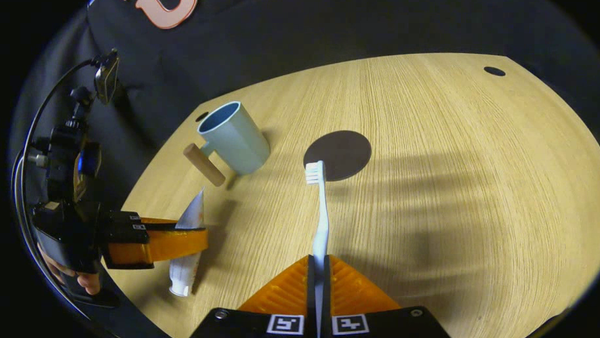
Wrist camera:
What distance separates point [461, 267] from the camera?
12.2 cm.
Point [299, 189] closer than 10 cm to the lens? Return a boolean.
False
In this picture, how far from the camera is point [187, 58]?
59.0 cm.
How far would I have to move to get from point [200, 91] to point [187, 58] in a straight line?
16.8 cm.
